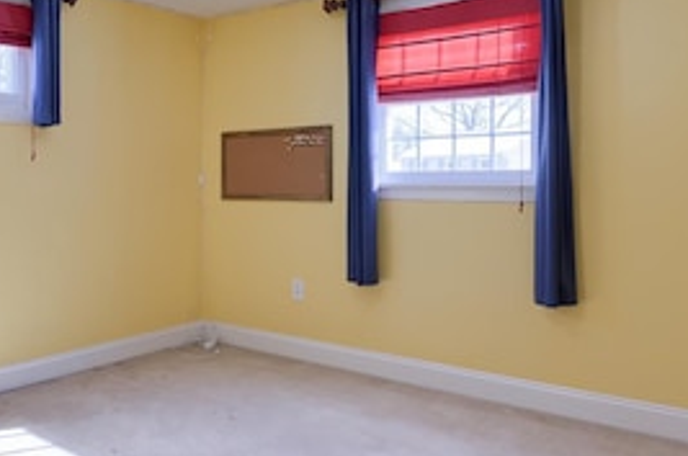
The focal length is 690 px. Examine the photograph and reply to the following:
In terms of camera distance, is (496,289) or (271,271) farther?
(271,271)

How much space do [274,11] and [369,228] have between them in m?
1.56

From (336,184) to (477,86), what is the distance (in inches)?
39.2

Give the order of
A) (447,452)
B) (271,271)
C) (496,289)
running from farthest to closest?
(271,271), (496,289), (447,452)

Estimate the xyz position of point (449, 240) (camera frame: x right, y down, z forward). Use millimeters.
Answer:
(517, 61, 3880)

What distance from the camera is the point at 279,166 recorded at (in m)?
4.40

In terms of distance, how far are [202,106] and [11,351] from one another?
2.11 metres

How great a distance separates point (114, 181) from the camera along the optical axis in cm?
404

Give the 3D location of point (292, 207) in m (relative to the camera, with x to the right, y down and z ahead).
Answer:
(-0.36, -0.13, 4.39)

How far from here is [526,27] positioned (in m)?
3.57

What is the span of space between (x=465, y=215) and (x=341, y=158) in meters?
0.80

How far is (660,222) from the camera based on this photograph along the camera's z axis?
11.1ft

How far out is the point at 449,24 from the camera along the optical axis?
376 centimetres

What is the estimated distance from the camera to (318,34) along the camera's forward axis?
4.21 m

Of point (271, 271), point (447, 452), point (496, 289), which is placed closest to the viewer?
point (447, 452)

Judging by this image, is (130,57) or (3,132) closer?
(3,132)

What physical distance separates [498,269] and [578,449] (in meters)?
0.93

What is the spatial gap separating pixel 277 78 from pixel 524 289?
1924mm

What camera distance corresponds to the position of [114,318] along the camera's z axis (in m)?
4.08

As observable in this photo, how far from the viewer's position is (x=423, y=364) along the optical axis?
13.0 feet

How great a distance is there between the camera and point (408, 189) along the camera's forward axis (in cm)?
398

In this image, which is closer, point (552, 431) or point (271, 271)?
point (552, 431)

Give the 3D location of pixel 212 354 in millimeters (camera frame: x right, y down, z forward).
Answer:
(-867, 809, 4386)
